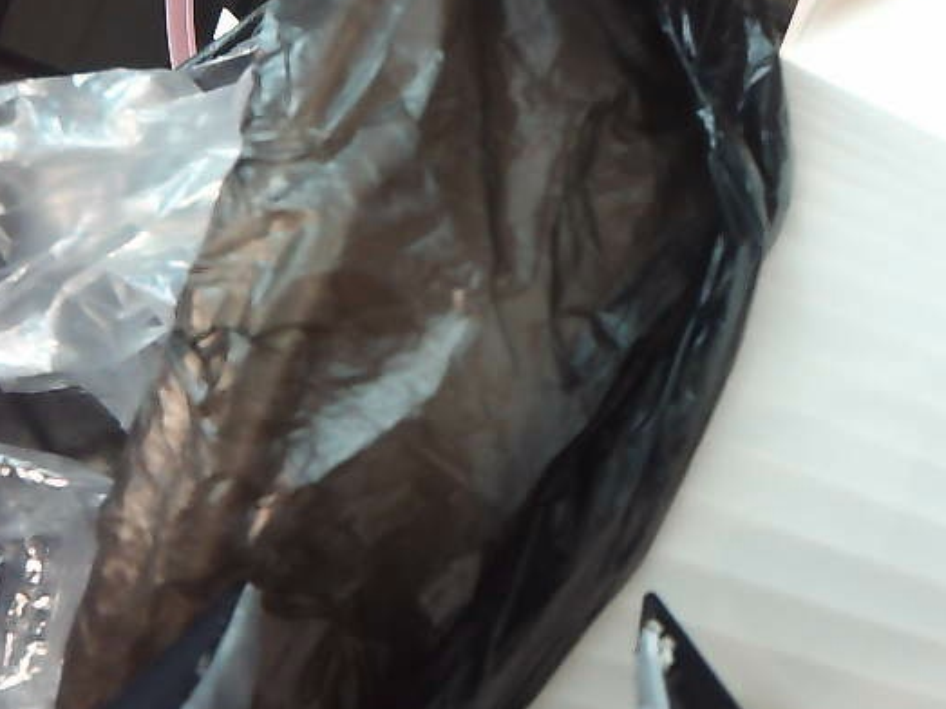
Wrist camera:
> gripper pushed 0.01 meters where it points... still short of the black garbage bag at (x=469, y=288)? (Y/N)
Y
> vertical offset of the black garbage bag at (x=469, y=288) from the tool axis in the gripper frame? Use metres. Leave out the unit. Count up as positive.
0.028
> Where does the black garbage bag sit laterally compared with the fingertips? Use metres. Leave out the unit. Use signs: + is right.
0.002
